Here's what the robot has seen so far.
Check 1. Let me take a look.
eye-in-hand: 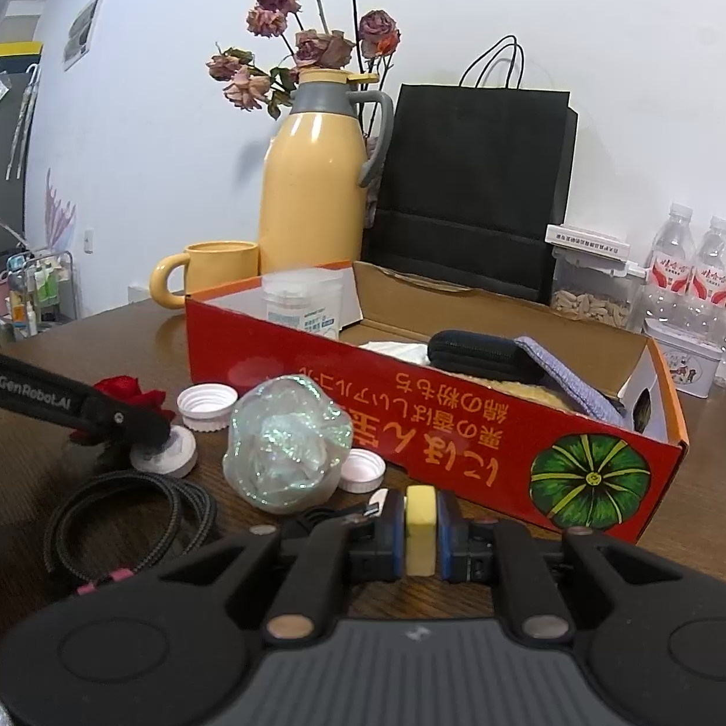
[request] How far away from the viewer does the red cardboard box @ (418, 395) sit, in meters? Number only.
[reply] 0.217
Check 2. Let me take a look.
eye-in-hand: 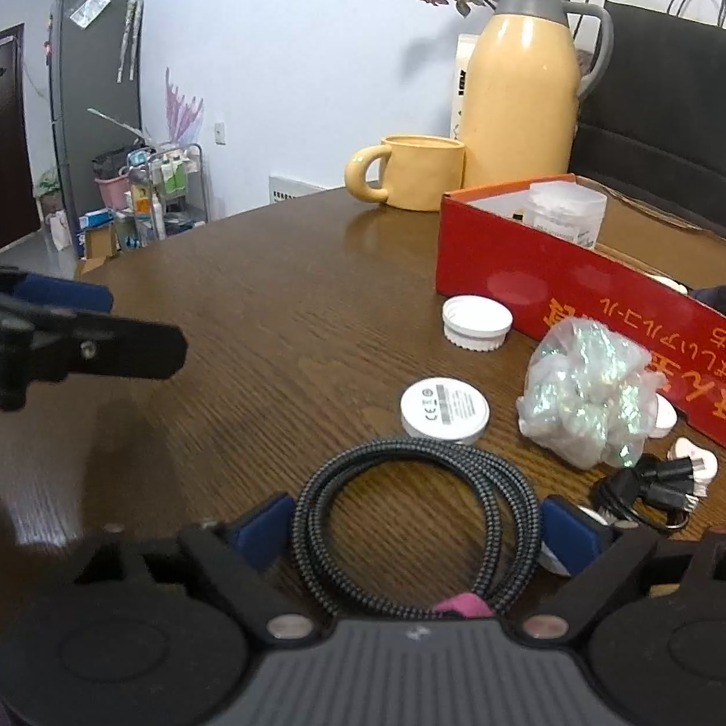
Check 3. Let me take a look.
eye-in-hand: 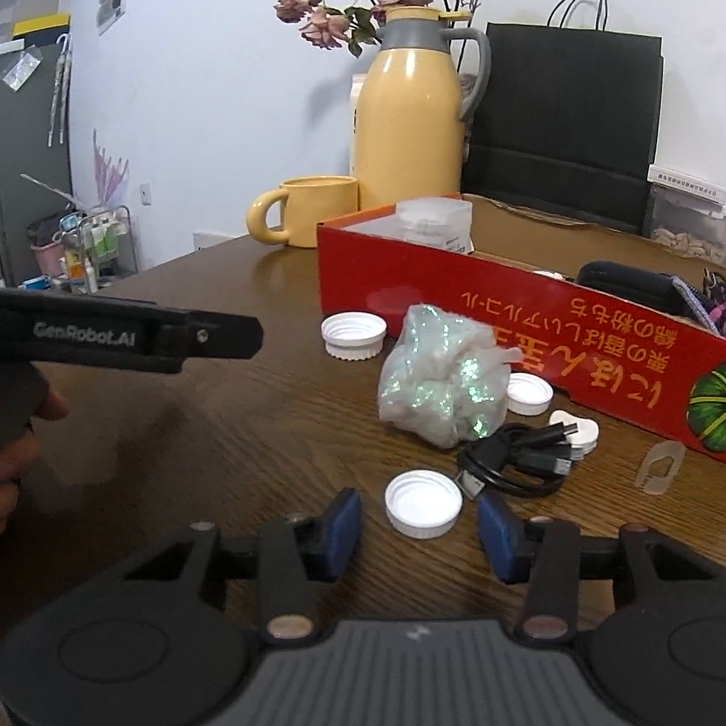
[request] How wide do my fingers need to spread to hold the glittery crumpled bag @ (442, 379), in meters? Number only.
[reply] 0.058
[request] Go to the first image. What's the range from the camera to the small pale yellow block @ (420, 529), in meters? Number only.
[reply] 0.109
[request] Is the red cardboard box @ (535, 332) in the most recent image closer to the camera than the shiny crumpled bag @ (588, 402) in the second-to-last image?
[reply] No
